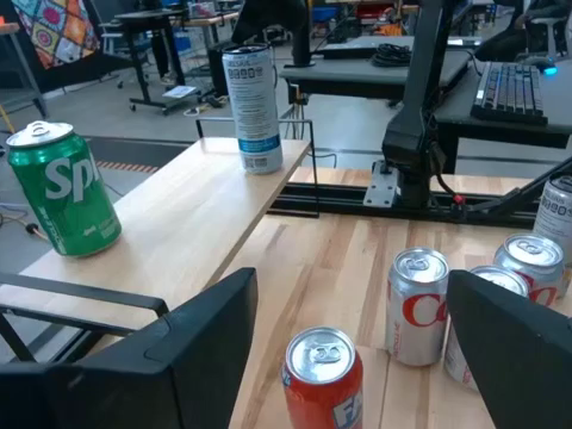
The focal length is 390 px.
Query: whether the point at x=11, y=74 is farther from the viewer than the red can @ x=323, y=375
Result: Yes.
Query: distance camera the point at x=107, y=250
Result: Its depth is about 0.415 metres.
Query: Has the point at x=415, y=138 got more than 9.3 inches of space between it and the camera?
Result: Yes.
